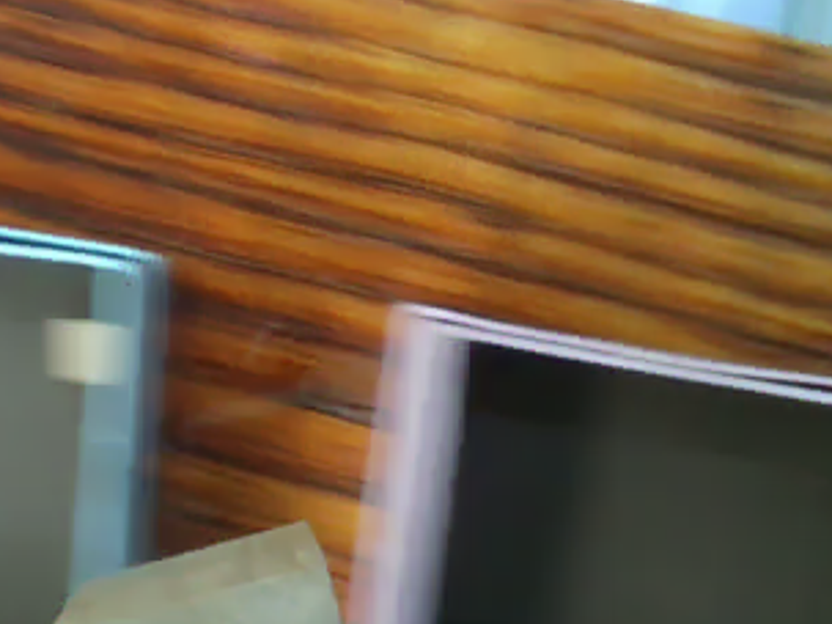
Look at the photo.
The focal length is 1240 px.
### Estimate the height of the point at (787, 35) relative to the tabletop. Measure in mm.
0

